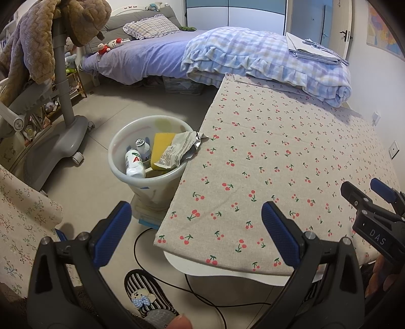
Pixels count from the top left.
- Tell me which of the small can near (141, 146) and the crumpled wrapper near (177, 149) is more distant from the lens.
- the small can
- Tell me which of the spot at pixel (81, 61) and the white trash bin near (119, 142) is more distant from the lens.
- the spot at pixel (81, 61)
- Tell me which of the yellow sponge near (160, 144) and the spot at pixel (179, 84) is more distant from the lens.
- the spot at pixel (179, 84)
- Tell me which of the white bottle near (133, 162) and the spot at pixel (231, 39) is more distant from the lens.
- the spot at pixel (231, 39)
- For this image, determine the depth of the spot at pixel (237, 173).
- roughly 9.7 in
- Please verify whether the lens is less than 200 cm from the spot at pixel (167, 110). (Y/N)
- Y
